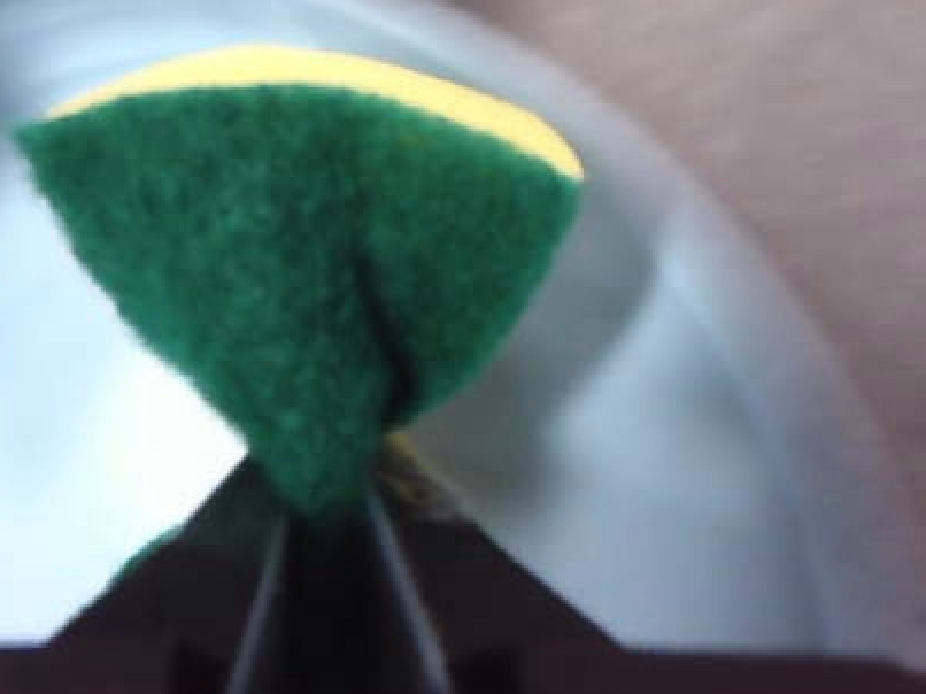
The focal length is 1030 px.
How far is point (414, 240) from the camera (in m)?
0.13
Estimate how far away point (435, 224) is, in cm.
13.1
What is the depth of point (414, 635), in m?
0.09
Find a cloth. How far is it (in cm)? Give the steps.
Pixel: (311, 263)
Edges: (193, 58), (473, 375)
Size in pixels = √((473 - 193)² + (375 - 58)²) = 423 px
True size ≈ 5.4 cm
Distance from the camera = focal length · true size / size in pixels = 1030 · 5.4 / 423 = 13.1 cm
